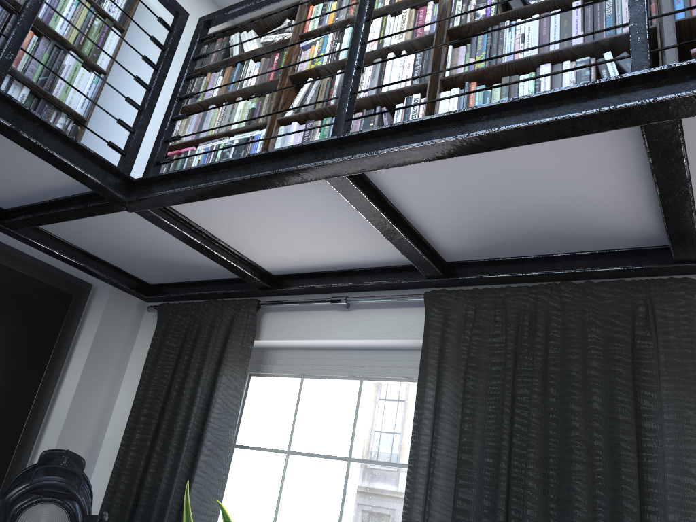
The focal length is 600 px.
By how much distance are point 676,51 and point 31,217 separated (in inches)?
101

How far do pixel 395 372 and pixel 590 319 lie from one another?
86 cm

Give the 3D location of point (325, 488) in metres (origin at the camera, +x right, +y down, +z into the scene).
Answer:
(-0.09, 1.04, 2.50)

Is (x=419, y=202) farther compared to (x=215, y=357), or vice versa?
(x=215, y=357)

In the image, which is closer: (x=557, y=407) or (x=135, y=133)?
(x=557, y=407)

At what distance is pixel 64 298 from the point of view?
311cm

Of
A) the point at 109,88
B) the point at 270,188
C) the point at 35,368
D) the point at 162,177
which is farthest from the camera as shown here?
the point at 109,88

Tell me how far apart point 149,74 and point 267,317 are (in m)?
1.70

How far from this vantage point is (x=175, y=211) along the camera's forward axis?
7.86 ft

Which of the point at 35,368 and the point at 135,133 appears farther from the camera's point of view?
the point at 35,368

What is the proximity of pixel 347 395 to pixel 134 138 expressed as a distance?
4.55ft

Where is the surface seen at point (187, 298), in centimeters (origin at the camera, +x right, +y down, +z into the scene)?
(-85, 32, 319)

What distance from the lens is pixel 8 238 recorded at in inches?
110

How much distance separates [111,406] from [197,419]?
76cm

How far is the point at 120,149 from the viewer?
2240mm

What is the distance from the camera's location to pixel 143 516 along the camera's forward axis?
2.59 meters

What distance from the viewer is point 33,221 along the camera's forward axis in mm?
2584

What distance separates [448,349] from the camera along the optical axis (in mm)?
2207

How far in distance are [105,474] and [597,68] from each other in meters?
2.89

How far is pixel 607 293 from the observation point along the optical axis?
2020 millimetres

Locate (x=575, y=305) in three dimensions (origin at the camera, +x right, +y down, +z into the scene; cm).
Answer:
(78, 23, 205)

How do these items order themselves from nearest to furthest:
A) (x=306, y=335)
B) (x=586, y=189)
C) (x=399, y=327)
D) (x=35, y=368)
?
(x=586, y=189) < (x=399, y=327) < (x=306, y=335) < (x=35, y=368)

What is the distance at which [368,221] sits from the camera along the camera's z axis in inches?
81.4
